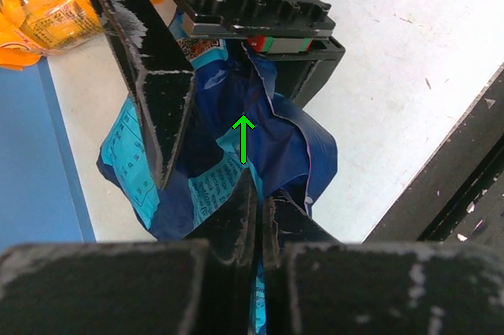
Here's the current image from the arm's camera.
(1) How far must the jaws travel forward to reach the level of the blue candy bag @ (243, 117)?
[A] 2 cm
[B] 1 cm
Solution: [B]
